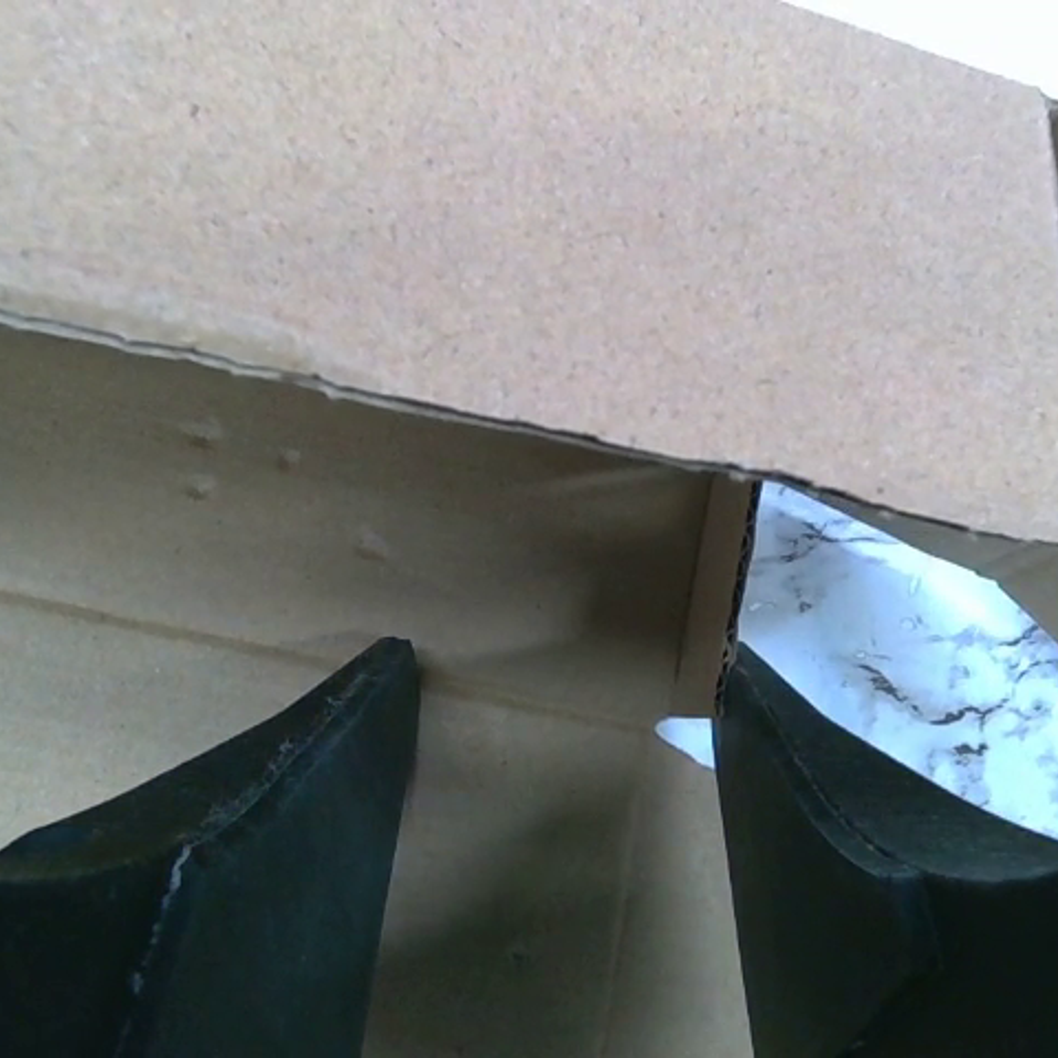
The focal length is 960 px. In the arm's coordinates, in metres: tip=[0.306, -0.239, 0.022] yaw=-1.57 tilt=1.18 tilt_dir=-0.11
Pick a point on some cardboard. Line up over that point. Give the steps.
Cardboard: at (541, 265)
Going straight down, the gripper lands at: (559, 661)
Offset right in the image ≈ -0.021 m
Offset up in the image ≈ 0.014 m
Image right, in the arm's axes = (cos(yaw), sin(yaw)) = (cos(-1.57), sin(-1.57)) = (0.001, -1.000)
Image up, in the arm's axes = (-sin(yaw), cos(yaw)) = (1.000, 0.001)
Move = offset right * image right + offset up * image up = -0.021 * (0.001, -1.000) + 0.014 * (1.000, 0.001) = (0.014, 0.021) m
Goal = tip + move = (0.306, -0.239) + (0.014, 0.021) = (0.320, -0.218) m
Distance to move = sqrt(0.014^2 + 0.021^2) = 0.025 m
Lined up before moving (within 0.02 m)? 0.025 >= 0.02, so no
